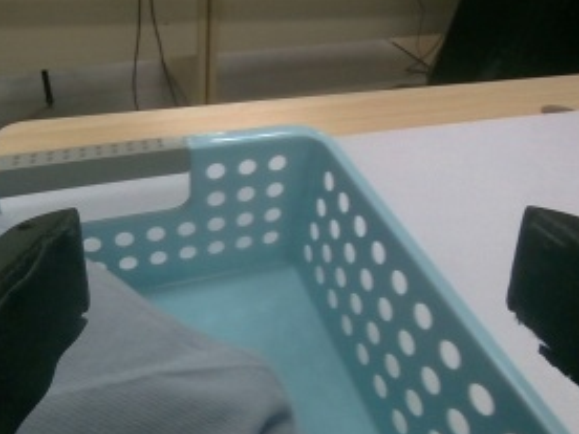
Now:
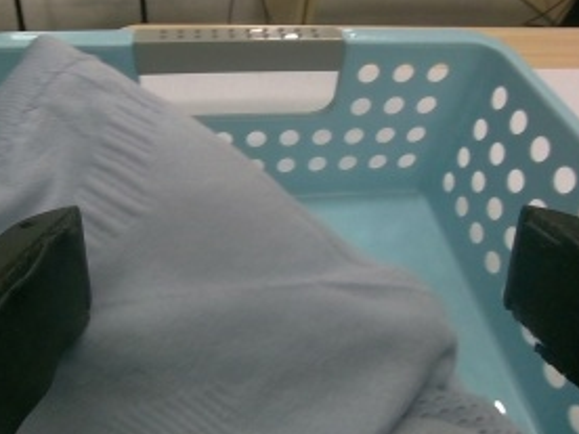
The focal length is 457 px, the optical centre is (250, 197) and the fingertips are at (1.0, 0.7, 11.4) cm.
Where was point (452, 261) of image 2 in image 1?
[319, 324]
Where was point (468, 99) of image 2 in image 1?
[309, 181]
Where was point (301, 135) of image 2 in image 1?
[166, 230]
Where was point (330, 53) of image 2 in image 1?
[177, 159]
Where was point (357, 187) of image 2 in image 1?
[232, 266]
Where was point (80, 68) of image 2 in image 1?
out of view
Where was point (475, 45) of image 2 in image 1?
[303, 137]
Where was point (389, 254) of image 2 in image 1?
[261, 327]
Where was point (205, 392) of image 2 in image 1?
out of view
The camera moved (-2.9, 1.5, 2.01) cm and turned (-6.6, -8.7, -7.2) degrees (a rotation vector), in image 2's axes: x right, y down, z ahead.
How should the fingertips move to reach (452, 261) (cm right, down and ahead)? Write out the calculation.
Same point in image 1: (319, 324)
Lens distortion: small
With the camera's turn undone = (319, 324) rotated by (6.6, 8.7, 7.2) degrees = (376, 284)
Shift in x = 376 − 452 = -76 px
Pixels from centre = 376 − 250 = 126 px
Depth = (focal length × move right − pixels from centre × move ahead) ÷ shift = (457 × (-2.9) − 126 × 2.01) ÷ (-76) = (-1325.3 − 253.26) ÷ (-76) = -1578.56 ÷ (-76) = 20.8 cm
Right of the camera = (x − centre x) × depth ÷ focal length = (452 − 250) × 20.8 ÷ 457 = 9.2 cm
Down from the camera = (y − centre y) × depth ÷ focal length = (261 − 197) × 20.8 ÷ 457 = 2.9 cm
Offset = (right, down, depth) − fingertips = (9.2, 2.9, 20.8) − (1.0, 0.7, 11.4) = (8.2, 2.2, 9.4) cm
Between the fingers? no
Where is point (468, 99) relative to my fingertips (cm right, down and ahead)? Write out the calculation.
Same point in image 1: (309, 181)
Lens distortion: small
With the camera's turn undone = (309, 181) rotated by (6.6, 8.7, 7.2) degrees = (387, 139)
Shift in x = 387 − 468 = -81 px
Pixels from centre = 387 − 250 = 137 px
Depth = (focal length × move right − pixels from centre × move ahead) ÷ shift = (457 × (-2.9) − 137 × 2.01) ÷ (-81) = (-1325.3 − 275.37) ÷ (-81) = -1600.67 ÷ (-81) = 19.8 cm
Right of the camera ≈ 9.6 cm
Down from the camera ≈ -4.3 cm
Offset = (right, down, depth) − fingertips = (9.6, -4.3, 19.8) − (1.0, 0.7, 11.4) = (8.6, -5.0, 8.4) cm
Between the fingers? no
